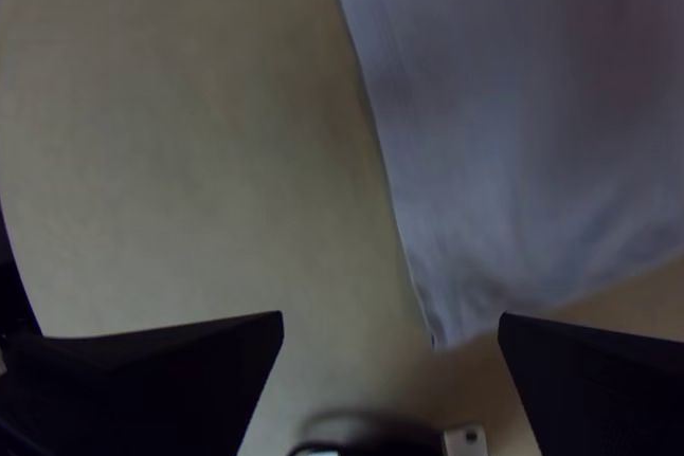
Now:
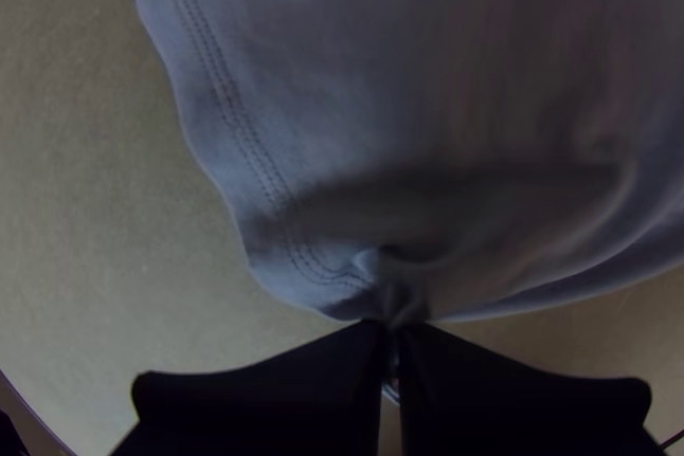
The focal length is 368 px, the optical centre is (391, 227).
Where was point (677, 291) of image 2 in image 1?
[651, 279]
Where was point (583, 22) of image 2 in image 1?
[594, 90]
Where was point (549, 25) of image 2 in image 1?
[575, 90]
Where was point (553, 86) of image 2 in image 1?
[574, 124]
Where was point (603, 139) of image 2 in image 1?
[600, 158]
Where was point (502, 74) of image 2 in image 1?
[548, 113]
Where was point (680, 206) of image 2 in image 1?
[649, 211]
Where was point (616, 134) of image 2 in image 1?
[608, 157]
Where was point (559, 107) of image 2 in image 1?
[577, 136]
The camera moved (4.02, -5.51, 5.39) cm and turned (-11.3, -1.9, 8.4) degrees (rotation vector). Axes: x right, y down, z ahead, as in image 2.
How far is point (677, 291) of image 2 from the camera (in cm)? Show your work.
In image 1: (651, 279)
Lens distortion: too large to triangulate
Depth by eye ≈ 12.1 cm
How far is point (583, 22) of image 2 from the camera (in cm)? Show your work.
In image 1: (594, 90)
Lens distortion: too large to triangulate
Depth by eye ≈ 7.9 cm
